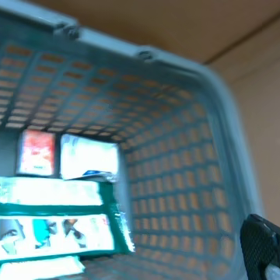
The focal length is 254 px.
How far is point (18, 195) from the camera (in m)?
0.385
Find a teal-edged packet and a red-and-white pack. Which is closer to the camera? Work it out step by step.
Teal-edged packet: at (26, 210), depth ≈ 37.9 cm
Red-and-white pack: at (37, 152), depth ≈ 42.8 cm
Depths: 37.9 < 42.8
Closer to the camera: teal-edged packet
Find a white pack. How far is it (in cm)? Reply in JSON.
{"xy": [89, 158], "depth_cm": 48.2}
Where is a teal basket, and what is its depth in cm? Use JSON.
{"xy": [205, 162], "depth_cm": 39.0}
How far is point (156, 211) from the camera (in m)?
0.460
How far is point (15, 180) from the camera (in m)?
0.398
